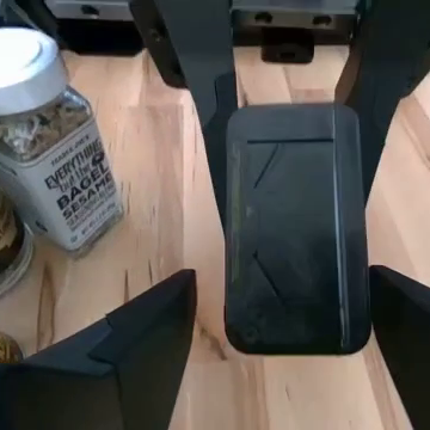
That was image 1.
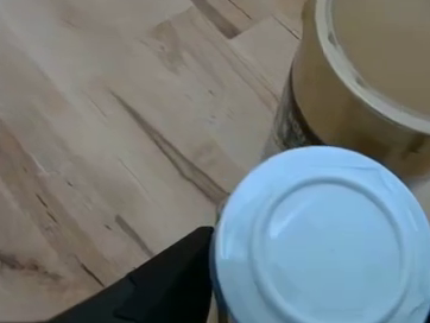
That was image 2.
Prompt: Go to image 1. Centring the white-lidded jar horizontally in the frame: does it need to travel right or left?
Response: Right

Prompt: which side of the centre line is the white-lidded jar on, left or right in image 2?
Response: Right

